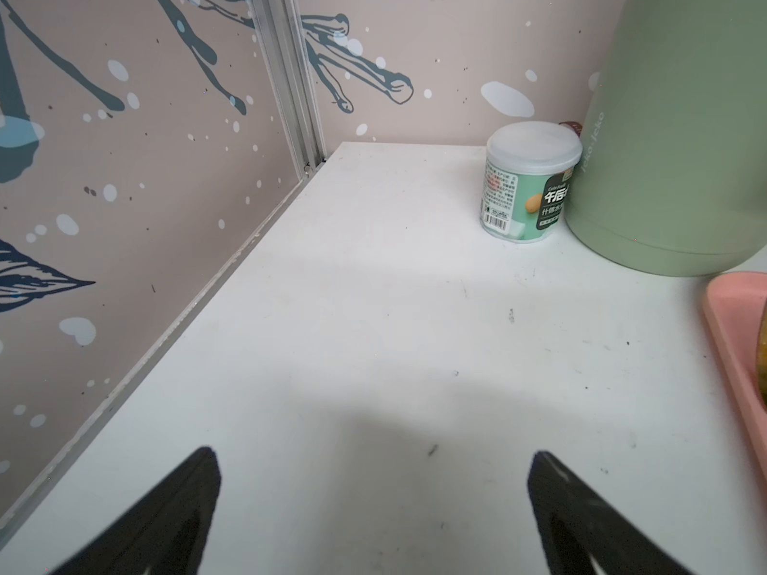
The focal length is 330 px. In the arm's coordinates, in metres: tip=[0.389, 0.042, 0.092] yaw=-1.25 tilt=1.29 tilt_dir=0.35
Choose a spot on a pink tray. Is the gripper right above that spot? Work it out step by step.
Pink tray: at (740, 290)
Spot straight below the gripper: (395, 532)
Offset right in the image ≈ 0.233 m
Offset up in the image ≈ 0.115 m
Image right, in the arm's axes = (cos(yaw), sin(yaw)) = (cos(-1.25), sin(-1.25)) = (0.315, -0.949)
Image up, in the arm's axes = (-sin(yaw), cos(yaw)) = (0.949, 0.315)
Move = offset right · image right + offset up · image up = 0.233 · (0.315, -0.949) + 0.115 · (0.949, 0.315) = (0.183, -0.185) m
Target = tip + move = (0.389, 0.042) + (0.183, -0.185) = (0.572, -0.143) m
Distance to move = √(0.183² + (-0.185)²) = 0.260 m
Lined up (within 0.02 m)? 0.260 ≥ 0.02, so no
